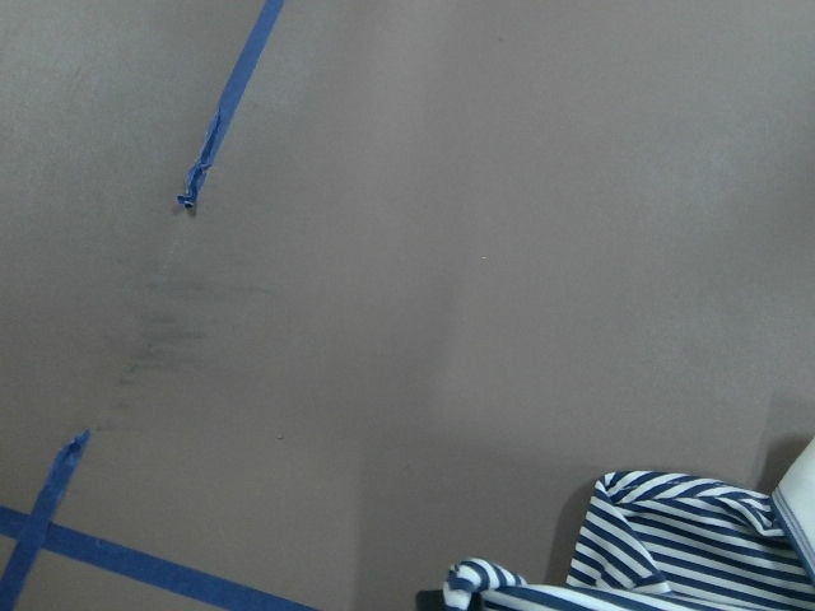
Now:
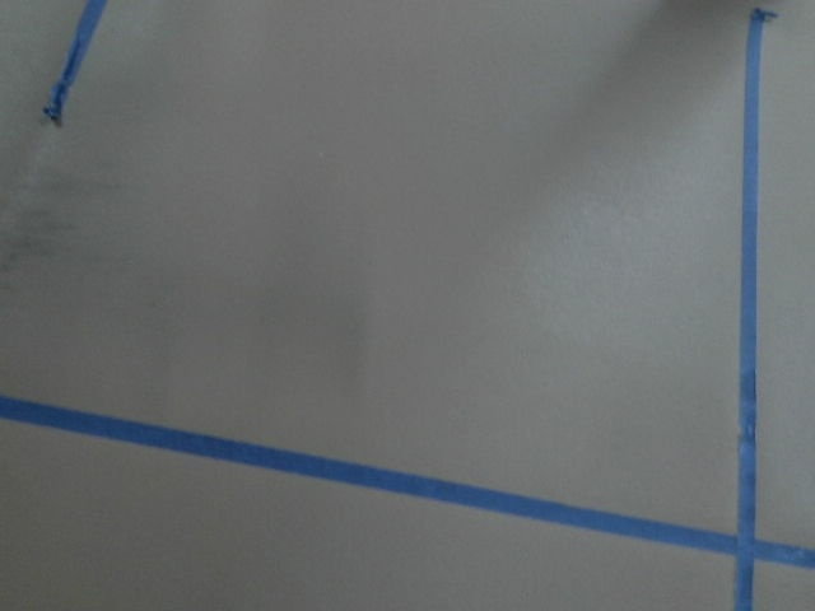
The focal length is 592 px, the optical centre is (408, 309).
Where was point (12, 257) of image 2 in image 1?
[132, 370]
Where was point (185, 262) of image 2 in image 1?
[323, 386]
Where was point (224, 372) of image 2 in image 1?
[362, 530]
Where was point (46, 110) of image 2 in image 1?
[180, 197]
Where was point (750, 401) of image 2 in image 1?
out of view
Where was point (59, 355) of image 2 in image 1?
[175, 494]
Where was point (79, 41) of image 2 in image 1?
[220, 117]
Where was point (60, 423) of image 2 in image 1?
[171, 579]
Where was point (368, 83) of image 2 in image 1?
[546, 167]
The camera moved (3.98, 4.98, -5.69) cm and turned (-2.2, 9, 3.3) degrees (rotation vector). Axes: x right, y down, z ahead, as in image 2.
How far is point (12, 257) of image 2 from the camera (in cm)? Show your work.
In image 1: (132, 370)
Lens distortion: small
With the camera's turn undone = (132, 370) rotated by (2.2, -9, -3.3) degrees = (14, 372)
Parallax in y = 372 - 257 = 115 px
Pixels from centre = 372 - 309 = 63 px
Depth = (focal length · move down - pixels from centre · move ahead) / parallax = (592 · 4.98 - 63 · (-5.69)) / 115 = (2948.16 - (-358.47)) / 115 = 3306.63 / 115 = 28.8 cm
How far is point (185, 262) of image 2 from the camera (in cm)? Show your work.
In image 1: (323, 386)
Lens distortion: small
With the camera's turn undone = (323, 386) rotated by (2.2, -9, -3.3) degrees = (230, 373)
Parallax in y = 373 - 262 = 111 px
Pixels from centre = 373 - 309 = 64 px
Depth = (focal length · move down - pixels from centre · move ahead) / parallax = (592 · 4.98 - 64 · (-5.69)) / 111 = (2948.16 - (-364.16)) / 111 = 3312.32 / 111 = 29.8 cm
